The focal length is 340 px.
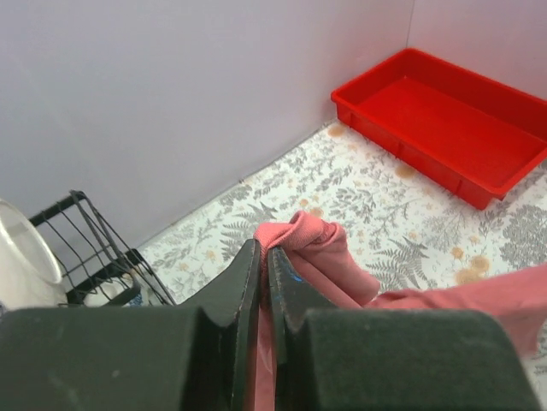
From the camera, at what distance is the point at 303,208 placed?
2.340 feet

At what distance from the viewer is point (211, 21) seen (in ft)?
1.80

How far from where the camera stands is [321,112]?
0.85 m

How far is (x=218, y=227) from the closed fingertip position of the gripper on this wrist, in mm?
575

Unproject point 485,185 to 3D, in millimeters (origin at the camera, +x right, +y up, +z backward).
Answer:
(388, 41, -590)

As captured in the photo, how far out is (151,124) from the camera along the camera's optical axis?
1.936 feet

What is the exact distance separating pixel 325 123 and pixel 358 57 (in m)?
0.17

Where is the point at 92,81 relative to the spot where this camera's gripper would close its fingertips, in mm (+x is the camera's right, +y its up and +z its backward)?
(-258, 207, -346)

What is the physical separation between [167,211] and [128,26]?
1.209ft

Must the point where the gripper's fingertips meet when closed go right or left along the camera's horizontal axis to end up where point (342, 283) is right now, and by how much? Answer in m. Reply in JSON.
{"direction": "right", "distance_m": 0.037}

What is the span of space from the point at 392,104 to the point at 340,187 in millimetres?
313

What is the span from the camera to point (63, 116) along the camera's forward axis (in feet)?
1.64

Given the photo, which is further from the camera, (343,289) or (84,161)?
(84,161)

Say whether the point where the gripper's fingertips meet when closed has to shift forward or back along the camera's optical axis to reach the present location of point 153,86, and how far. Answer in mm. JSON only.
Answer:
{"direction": "forward", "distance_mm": 404}

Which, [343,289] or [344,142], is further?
[344,142]

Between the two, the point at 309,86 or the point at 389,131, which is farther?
the point at 309,86

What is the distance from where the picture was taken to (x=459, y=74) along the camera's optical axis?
2.642 feet

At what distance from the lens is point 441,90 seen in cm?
86.4

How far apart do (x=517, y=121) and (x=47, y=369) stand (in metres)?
0.95

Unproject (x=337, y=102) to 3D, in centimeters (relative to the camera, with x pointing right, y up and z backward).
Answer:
(16.8, 25.3, -79.8)

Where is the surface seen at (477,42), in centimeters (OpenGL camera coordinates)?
(47.7, 37.6, -75.0)

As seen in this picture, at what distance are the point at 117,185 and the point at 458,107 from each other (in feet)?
2.65

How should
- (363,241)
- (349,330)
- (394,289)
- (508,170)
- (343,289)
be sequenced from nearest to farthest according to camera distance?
1. (349,330)
2. (343,289)
3. (394,289)
4. (363,241)
5. (508,170)

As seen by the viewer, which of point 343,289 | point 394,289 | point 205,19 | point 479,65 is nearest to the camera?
point 343,289

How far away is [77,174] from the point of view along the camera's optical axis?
563 mm

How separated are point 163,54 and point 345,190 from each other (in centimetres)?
43.9

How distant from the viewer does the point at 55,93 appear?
1.561 ft
